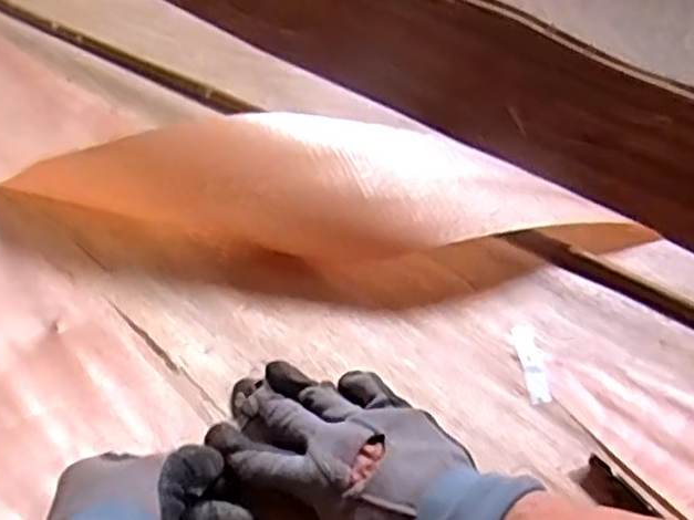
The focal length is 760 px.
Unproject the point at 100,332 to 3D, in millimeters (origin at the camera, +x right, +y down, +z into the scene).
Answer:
(-169, 50, 520)

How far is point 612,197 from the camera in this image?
1420 millimetres

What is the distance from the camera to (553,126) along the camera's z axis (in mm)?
1368

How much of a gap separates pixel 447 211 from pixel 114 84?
0.351m

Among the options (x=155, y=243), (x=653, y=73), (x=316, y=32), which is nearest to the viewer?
(x=155, y=243)

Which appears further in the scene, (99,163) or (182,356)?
(99,163)

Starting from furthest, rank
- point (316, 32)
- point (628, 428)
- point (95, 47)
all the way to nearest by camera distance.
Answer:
1. point (316, 32)
2. point (95, 47)
3. point (628, 428)

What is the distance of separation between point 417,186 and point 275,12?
3.741ft

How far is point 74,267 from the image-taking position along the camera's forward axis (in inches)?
21.75

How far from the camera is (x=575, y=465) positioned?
47.8 cm

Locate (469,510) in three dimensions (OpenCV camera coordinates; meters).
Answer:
(0.059, 0.122, 0.373)

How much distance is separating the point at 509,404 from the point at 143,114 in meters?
0.406

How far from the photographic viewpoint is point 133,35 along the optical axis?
2.519ft

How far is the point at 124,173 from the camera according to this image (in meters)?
0.580

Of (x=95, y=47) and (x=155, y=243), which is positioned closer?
(x=155, y=243)

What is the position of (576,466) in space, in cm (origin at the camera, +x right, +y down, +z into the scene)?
(14.2, 12.8, 47.7)

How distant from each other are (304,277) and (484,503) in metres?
0.237

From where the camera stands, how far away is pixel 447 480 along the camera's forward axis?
39.2 cm

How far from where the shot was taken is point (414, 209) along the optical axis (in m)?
0.554

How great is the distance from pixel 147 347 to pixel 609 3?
1065 millimetres

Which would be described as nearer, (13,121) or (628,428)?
(628,428)

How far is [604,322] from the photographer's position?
0.561m

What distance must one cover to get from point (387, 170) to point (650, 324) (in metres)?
0.219
